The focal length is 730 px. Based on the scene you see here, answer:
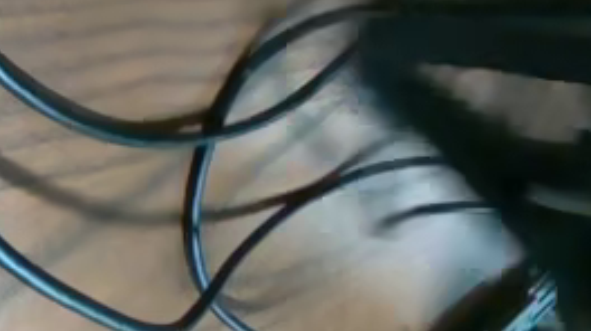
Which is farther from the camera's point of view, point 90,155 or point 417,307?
point 417,307

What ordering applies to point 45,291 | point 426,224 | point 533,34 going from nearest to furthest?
point 533,34
point 45,291
point 426,224

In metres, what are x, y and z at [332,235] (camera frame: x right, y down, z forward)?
(0.015, 0.031, 0.320)

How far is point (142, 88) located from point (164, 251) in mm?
58

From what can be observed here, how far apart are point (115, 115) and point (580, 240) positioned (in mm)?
119

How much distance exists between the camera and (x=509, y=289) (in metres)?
0.561

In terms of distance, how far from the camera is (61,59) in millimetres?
173

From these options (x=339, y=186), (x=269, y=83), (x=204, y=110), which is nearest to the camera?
(x=204, y=110)

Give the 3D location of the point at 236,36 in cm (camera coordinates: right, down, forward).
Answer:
(-1.8, -3.8, 22.3)

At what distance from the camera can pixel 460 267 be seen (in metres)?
0.482

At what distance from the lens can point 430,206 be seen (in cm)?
39.9

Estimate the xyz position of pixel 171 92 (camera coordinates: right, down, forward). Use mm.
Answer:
(-36, -20, 208)

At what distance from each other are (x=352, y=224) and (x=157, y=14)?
6.51 inches

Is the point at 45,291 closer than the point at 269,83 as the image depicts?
Yes

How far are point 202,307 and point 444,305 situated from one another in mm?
272

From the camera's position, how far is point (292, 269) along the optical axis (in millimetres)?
302

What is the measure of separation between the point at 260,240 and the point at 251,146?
44 mm

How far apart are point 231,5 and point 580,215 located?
0.112 metres

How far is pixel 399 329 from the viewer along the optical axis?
1.417 feet

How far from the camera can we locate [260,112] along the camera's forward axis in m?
0.246

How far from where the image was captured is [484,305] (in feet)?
1.757

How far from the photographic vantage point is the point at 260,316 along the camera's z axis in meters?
0.295

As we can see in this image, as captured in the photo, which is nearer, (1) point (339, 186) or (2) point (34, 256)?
(2) point (34, 256)
